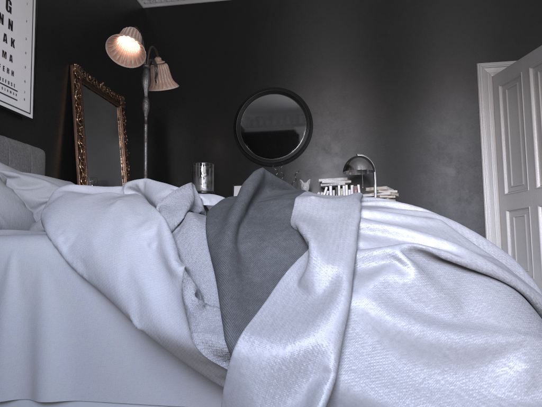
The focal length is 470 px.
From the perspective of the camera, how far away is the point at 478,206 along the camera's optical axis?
5054 mm

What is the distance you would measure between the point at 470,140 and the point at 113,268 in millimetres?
4669

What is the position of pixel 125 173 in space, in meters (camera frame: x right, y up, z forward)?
(-1.53, 0.42, 4.92)

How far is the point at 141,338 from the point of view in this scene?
1487 millimetres

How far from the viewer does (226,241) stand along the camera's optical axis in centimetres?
132

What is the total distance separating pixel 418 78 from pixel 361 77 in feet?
2.07

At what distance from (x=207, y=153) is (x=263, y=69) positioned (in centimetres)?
119

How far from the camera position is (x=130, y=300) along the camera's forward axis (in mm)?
1329

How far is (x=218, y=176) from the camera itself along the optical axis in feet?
18.0

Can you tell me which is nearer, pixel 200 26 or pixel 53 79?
pixel 53 79

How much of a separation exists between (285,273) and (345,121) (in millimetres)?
4312

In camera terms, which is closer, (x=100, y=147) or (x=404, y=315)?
(x=404, y=315)

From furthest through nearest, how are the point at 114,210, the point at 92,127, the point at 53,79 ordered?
1. the point at 92,127
2. the point at 53,79
3. the point at 114,210

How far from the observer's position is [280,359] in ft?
3.50

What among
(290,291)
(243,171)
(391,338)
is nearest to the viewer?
(391,338)

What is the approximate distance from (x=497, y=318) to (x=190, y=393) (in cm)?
91

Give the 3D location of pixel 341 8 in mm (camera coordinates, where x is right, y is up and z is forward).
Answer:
(819, 2369, 5438)

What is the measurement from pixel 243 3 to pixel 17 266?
4882 mm

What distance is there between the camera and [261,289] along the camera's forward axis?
1233mm

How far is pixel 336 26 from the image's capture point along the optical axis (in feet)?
17.8

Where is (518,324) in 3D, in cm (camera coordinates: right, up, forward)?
(61, -28, 117)

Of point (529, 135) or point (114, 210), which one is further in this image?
point (529, 135)

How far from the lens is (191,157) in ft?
18.2
